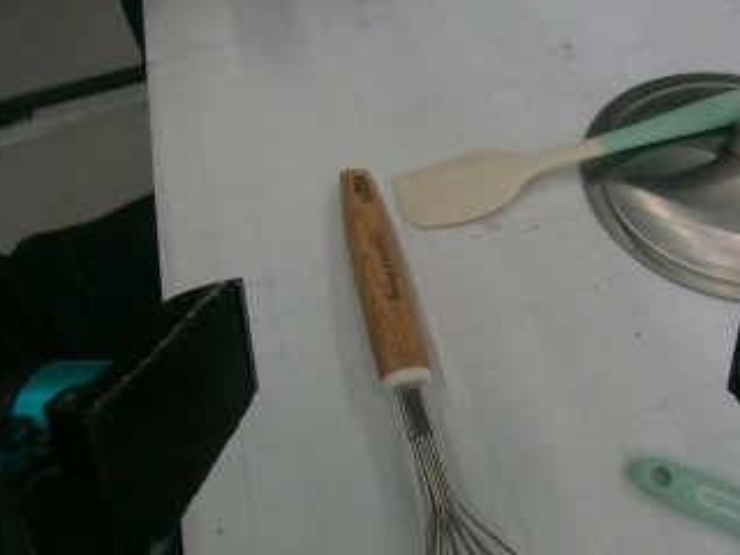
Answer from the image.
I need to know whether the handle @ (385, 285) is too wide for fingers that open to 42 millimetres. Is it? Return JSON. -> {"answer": false}
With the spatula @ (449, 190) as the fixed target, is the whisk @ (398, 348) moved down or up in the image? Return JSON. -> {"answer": "up"}
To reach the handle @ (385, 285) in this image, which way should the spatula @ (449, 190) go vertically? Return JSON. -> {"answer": "down"}
